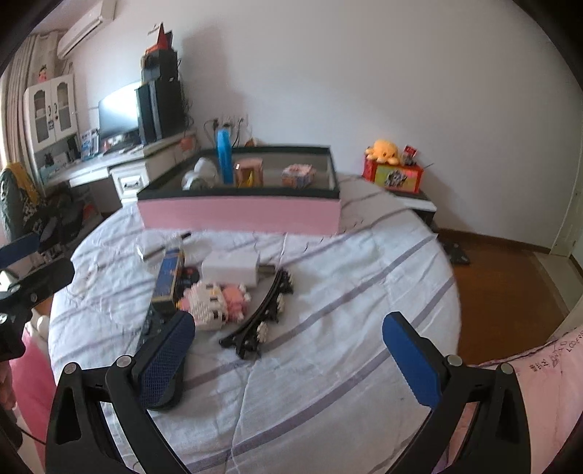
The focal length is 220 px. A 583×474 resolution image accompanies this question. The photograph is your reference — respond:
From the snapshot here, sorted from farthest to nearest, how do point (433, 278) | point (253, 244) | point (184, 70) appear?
point (184, 70) > point (253, 244) > point (433, 278)

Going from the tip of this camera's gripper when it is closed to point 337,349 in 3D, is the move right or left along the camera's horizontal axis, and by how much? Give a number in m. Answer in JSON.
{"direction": "right", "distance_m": 0.035}

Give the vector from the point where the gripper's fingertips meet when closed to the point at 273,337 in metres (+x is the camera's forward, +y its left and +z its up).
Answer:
(0.030, 0.011, -0.029)

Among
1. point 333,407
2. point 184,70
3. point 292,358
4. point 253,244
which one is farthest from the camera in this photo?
point 184,70

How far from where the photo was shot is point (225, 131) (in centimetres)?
33.8

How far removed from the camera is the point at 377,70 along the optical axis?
900mm

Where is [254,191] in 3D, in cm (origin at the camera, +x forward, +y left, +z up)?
(24.3, 3.6, 6.4)

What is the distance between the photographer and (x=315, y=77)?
38.93 inches

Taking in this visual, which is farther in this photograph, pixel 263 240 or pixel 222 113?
pixel 222 113

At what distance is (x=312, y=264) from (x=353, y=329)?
0.272 feet

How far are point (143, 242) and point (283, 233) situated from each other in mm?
191

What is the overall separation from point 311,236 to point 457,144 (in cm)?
150.2

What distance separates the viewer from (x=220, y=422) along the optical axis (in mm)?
104

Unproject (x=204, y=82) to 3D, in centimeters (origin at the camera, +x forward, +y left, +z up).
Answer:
(104.8, 51.1, 103.7)

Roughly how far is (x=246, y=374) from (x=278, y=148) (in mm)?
409

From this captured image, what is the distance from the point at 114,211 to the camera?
1.775 m

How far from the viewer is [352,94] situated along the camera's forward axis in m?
1.021

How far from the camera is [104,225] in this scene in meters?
0.300

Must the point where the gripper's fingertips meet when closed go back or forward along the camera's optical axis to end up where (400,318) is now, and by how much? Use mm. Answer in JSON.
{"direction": "back", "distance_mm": 37}

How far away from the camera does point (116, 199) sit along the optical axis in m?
1.685

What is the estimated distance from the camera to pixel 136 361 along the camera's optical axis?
2.37 inches

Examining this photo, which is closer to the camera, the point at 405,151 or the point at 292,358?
the point at 292,358

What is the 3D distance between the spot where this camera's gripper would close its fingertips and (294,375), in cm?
4.7

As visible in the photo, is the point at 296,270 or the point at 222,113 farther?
the point at 222,113

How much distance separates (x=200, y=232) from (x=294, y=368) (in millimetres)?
207

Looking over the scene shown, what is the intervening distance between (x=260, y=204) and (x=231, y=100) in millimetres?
1256

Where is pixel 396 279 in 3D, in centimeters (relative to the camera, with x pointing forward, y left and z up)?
(20.0, -10.7, -2.9)
